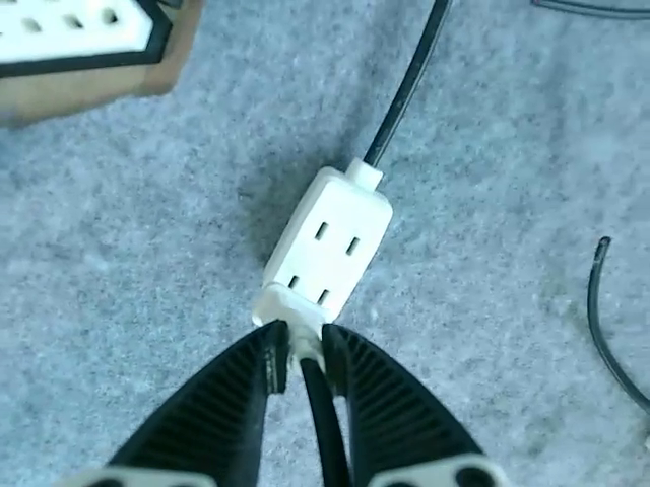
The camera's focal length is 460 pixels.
teleop here, will the white outlet socket fit between the pads at 16 millimeters open? Return a boolean.
False
From end to end, how long is the white outlet socket, in mm? Answer in a sentence.
Physically, the white outlet socket is about 48 millimeters in length.
Depth to the white power strip, please. Answer in mm. Answer in a sentence.
The photo places the white power strip at a depth of 120 millimeters.
I want to know how far the grey table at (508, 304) is from the camera. Answer in mm. Answer in a sentence.
Measured from the camera, the grey table is 190 millimeters away.
I'd like the distance from the camera to the white outlet socket. Answer in mm. Answer in a sentence.
The white outlet socket appears at a camera distance of 147 millimeters.
How far is the white power strip at (61, 28) to the white two-prong plug at (289, 308), in mm? Answer in a sentence.
The distance of the white power strip from the white two-prong plug is about 99 millimeters.
